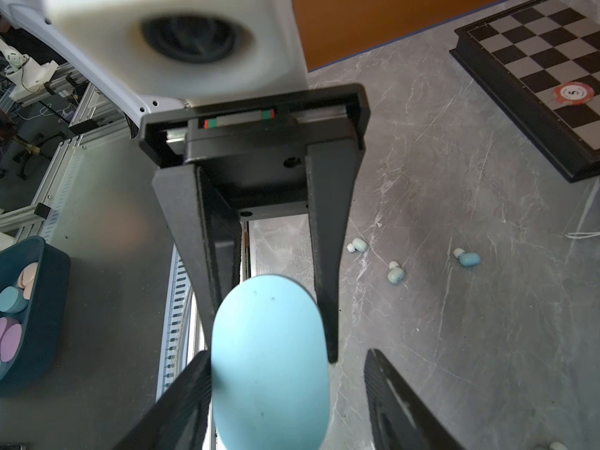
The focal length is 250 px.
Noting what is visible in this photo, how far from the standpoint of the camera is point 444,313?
31.1cm

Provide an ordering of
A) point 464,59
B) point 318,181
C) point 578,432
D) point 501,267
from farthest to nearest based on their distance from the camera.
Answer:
point 464,59, point 501,267, point 578,432, point 318,181

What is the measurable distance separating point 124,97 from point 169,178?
0.298 m

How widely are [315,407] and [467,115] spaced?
0.491 m

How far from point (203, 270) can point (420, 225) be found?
0.334 meters

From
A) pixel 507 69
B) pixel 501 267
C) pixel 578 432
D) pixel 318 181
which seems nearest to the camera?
pixel 318 181

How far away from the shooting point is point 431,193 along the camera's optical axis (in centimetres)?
38.0

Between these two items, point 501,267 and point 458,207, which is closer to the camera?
point 501,267

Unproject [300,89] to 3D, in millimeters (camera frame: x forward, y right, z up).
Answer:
(105, 0, 54)

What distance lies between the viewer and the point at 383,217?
38.1 centimetres

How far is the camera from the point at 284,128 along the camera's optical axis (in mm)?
100

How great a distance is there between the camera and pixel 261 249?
0.405 metres

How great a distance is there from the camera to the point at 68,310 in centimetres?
44.1

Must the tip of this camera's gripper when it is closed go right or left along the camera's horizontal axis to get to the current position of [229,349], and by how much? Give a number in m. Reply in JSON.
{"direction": "left", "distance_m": 0.019}

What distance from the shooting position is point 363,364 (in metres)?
0.306

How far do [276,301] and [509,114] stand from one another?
0.496 metres

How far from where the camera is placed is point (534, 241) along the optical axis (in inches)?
12.71

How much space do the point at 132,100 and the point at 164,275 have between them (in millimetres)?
259

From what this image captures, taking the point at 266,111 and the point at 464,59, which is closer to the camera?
the point at 266,111

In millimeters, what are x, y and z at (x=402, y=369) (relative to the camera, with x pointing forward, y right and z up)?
(296, 115, -152)

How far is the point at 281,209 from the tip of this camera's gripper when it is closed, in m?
0.077

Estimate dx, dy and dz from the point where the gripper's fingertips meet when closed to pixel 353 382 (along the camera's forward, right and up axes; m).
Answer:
(0.205, 0.067, -0.123)

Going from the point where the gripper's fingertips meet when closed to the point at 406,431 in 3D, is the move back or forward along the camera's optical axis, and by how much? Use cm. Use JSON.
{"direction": "back", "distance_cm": 3.0}

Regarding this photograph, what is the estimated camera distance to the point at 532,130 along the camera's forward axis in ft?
1.235

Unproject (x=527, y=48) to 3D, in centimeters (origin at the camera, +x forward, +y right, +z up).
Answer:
(40.8, 35.8, 26.2)

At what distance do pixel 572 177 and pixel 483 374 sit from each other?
0.872ft

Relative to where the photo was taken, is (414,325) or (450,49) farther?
(450,49)
